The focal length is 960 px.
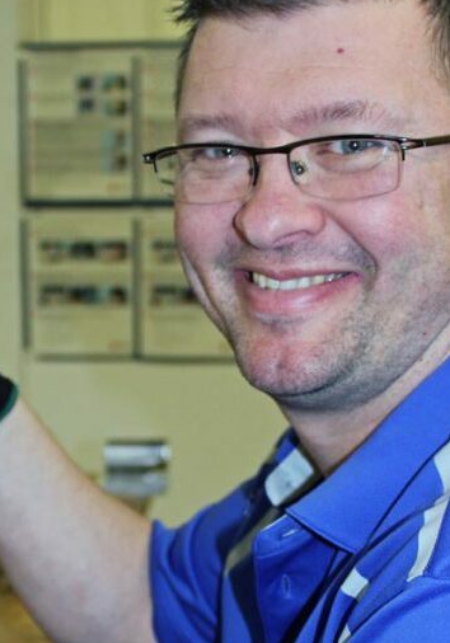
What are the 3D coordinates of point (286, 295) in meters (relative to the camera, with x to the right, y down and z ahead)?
(0.05, -0.02, 0.83)

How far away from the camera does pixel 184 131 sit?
865 millimetres

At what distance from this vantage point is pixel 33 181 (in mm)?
2630

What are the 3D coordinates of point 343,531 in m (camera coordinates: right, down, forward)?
(0.10, 0.17, 0.79)

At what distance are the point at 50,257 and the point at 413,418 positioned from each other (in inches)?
78.3

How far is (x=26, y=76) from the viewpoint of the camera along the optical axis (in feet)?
8.52

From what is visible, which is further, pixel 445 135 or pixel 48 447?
pixel 48 447

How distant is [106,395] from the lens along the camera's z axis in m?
2.73

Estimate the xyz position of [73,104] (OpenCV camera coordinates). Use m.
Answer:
(-0.42, -0.60, 2.63)

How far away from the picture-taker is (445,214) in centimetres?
80

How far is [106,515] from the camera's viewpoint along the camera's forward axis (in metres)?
1.12

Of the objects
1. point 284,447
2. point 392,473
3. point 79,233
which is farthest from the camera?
point 79,233

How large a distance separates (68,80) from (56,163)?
0.23m

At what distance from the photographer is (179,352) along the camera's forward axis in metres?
2.69

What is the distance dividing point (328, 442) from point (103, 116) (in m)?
1.92

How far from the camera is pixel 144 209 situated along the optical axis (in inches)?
105

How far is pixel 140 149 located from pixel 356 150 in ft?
6.30

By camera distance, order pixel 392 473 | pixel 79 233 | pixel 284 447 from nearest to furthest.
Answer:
pixel 392 473, pixel 284 447, pixel 79 233

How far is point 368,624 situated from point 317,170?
0.37 metres

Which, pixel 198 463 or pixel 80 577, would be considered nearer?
pixel 80 577

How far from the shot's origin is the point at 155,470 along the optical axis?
6.26 feet

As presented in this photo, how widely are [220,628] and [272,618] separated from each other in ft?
0.70

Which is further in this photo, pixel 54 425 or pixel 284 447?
pixel 54 425
